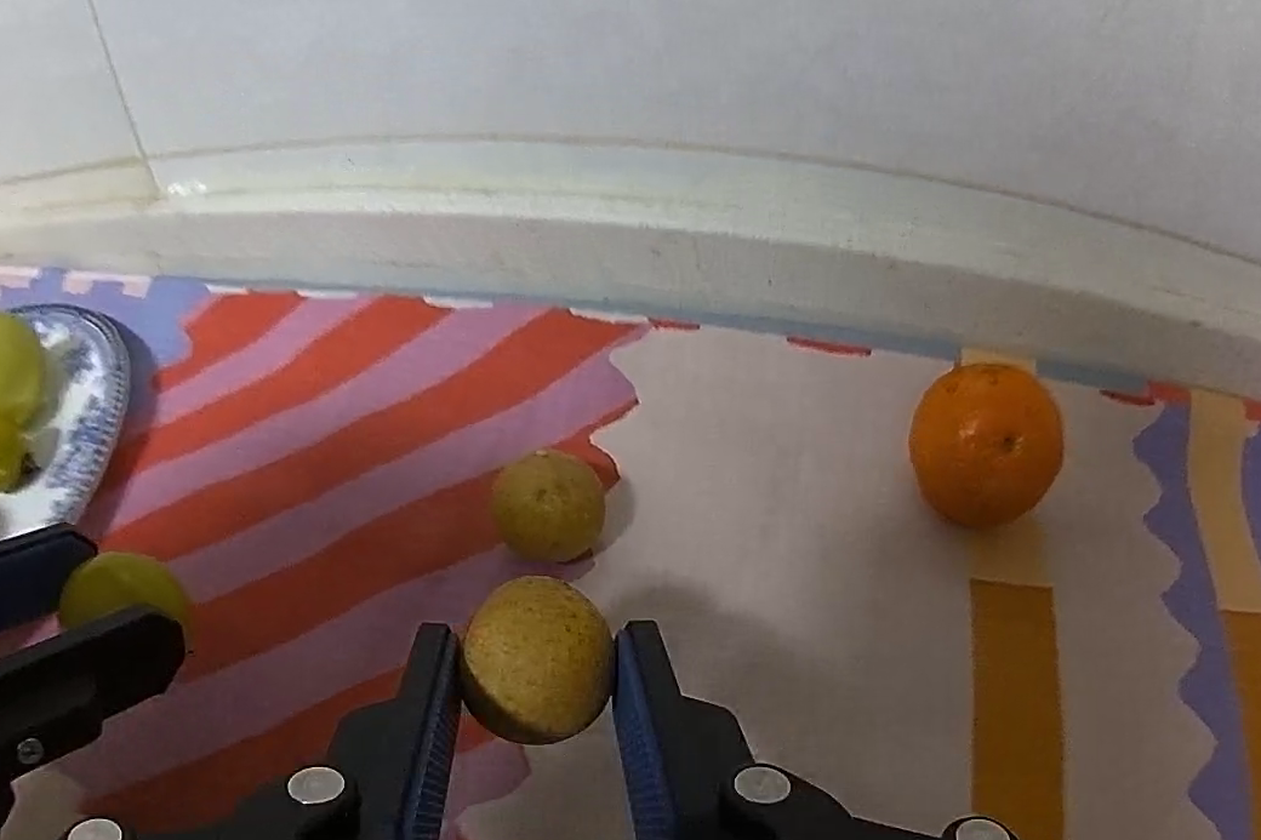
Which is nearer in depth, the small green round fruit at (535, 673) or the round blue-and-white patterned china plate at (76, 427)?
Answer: The small green round fruit
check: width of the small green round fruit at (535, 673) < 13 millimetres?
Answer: No
